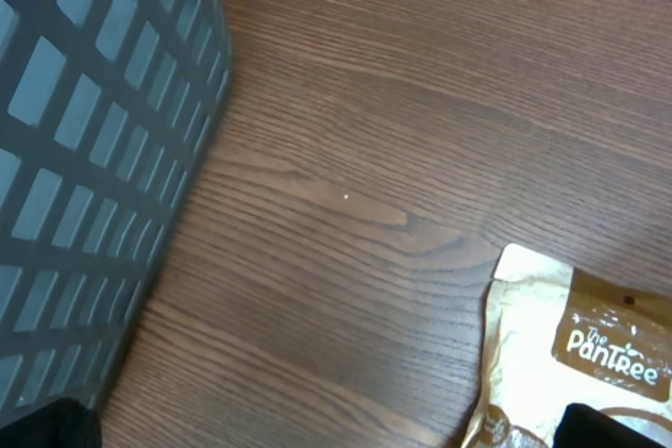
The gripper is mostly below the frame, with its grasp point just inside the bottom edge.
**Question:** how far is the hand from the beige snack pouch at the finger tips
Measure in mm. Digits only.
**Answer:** 243

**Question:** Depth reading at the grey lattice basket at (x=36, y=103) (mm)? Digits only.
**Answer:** 149

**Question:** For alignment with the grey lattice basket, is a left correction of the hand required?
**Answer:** Yes.

